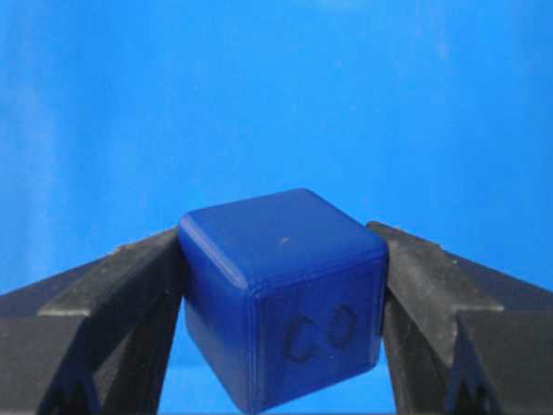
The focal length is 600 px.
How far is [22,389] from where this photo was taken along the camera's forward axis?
3.04 inches

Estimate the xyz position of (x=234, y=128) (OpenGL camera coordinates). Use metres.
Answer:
(-0.024, 0.045, -0.341)

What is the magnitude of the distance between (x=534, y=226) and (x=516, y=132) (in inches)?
2.27

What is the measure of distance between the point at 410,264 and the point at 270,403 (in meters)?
0.045

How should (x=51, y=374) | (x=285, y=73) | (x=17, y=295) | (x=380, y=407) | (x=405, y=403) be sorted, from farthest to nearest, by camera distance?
1. (x=285, y=73)
2. (x=380, y=407)
3. (x=405, y=403)
4. (x=17, y=295)
5. (x=51, y=374)

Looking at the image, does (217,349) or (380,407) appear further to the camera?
(380,407)

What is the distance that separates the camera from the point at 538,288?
10.0 cm

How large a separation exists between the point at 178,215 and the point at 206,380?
8.8 centimetres

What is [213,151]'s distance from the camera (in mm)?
336

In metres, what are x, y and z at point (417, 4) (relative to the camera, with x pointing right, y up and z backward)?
(0.087, 0.126, -0.374)

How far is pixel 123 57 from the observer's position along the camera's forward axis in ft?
1.141

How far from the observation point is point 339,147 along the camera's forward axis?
0.344 meters

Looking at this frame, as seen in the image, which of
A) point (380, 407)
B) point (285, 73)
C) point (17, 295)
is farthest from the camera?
point (285, 73)

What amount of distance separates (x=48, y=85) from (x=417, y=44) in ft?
0.717

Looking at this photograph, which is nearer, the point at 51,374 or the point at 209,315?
the point at 51,374

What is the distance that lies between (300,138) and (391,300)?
22.0 cm

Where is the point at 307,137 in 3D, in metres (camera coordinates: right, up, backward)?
(0.018, 0.040, -0.344)

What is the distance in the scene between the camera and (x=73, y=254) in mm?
312

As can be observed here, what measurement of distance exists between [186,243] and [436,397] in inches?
2.58

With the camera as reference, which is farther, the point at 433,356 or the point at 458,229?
the point at 458,229

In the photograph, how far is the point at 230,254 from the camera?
128 mm

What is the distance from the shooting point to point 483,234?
0.336 metres

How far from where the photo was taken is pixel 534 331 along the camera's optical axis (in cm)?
8.2
